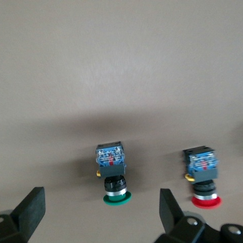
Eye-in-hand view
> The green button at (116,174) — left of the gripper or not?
no
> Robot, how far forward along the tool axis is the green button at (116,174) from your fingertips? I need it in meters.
0.090 m
